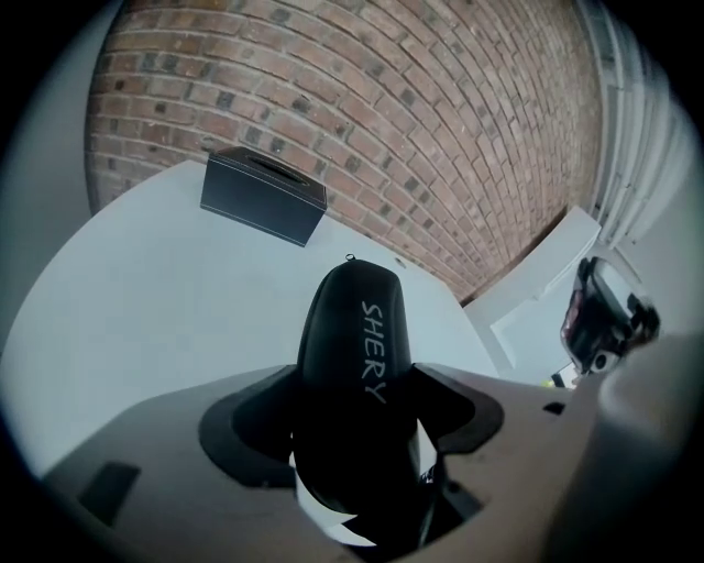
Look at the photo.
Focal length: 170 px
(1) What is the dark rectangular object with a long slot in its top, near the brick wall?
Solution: It looks like a black tissue box.
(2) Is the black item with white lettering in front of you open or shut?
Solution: It appears to be shut.
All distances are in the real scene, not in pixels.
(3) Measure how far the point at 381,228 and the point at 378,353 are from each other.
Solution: Roughly 0.54 meters
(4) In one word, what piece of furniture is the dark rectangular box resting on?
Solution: Table
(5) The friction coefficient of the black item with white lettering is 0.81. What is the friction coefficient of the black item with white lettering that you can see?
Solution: Its friction coefficient is 0.81.
